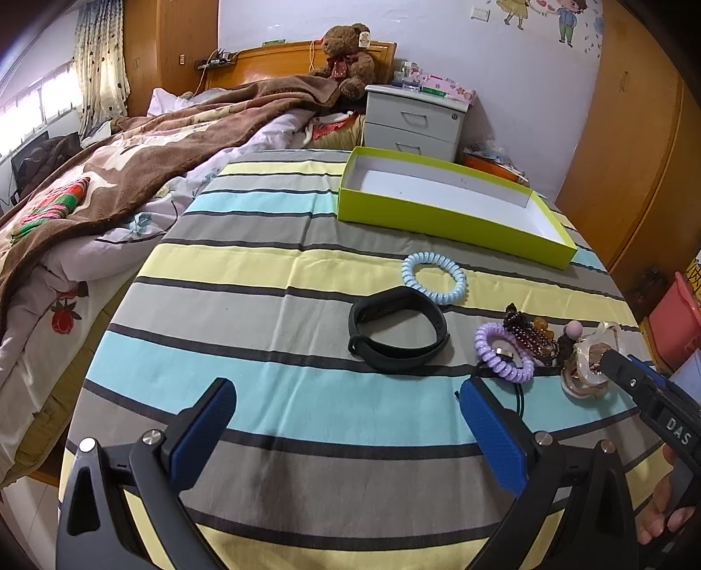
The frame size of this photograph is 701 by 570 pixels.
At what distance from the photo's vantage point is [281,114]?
67.8 centimetres

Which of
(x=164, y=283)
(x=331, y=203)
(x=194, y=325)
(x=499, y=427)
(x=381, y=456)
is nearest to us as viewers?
(x=499, y=427)

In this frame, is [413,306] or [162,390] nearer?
[162,390]

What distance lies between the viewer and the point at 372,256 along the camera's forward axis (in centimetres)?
21.9

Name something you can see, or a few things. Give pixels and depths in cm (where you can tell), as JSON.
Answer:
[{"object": "grey nightstand", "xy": [416, 118], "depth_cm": 82.4}, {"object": "empty lime-green box", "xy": [443, 201], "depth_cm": 29.7}, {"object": "light blue coil hair tie", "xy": [435, 277]}, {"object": "brown blanket", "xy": [109, 175]}, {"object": "purple coil hair tie", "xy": [504, 351]}, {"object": "black wristband", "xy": [397, 336], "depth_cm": 17.2}]

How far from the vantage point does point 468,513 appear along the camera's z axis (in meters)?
0.098

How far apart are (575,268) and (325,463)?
1.161ft

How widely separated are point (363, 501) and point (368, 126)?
115.1 centimetres

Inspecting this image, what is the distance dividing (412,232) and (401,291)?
9.8cm

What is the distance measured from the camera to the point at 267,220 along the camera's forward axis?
245 mm

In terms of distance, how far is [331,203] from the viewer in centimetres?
26.9

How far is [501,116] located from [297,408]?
1528 mm

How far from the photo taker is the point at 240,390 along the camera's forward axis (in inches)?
5.46

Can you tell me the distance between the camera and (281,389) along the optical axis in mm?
142

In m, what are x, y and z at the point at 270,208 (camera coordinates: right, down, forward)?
(-0.079, -0.096, 0.259)

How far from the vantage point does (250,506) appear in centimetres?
9.7

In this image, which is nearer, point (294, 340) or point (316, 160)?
point (294, 340)

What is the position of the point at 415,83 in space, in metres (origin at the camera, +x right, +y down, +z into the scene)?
(0.297, -0.930, 0.843)
